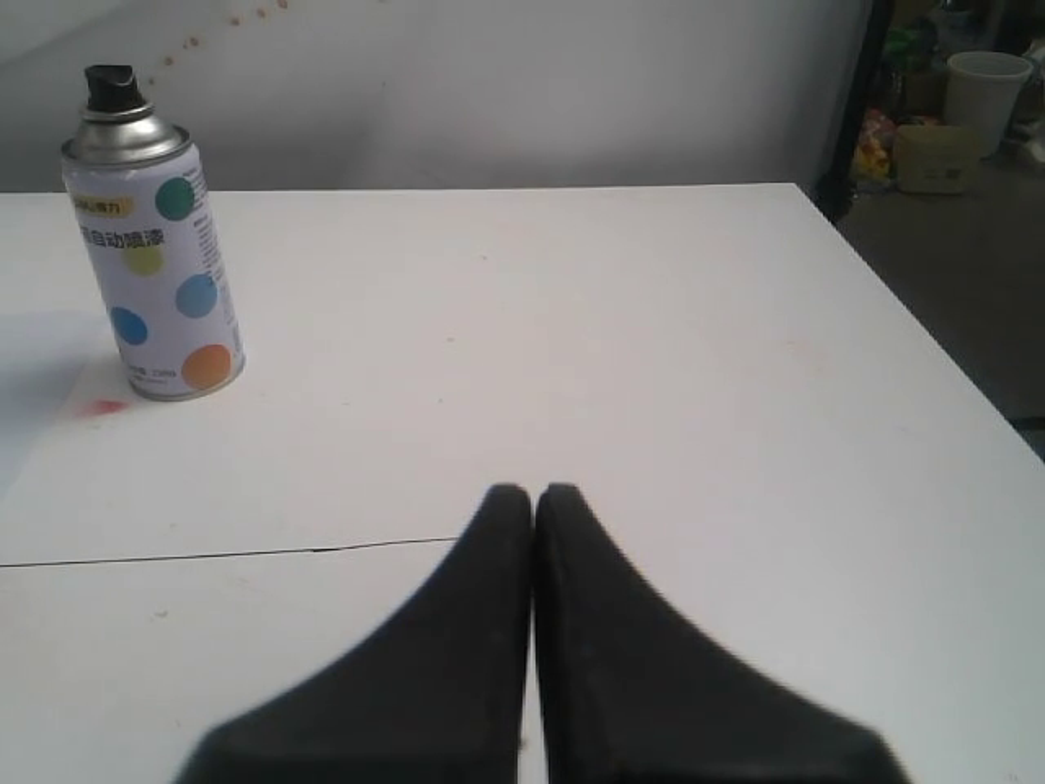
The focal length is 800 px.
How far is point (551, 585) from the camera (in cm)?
9.1
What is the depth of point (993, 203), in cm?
271.8
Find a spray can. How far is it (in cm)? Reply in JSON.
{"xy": [155, 245], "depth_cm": 38.8}
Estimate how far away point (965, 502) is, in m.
0.387
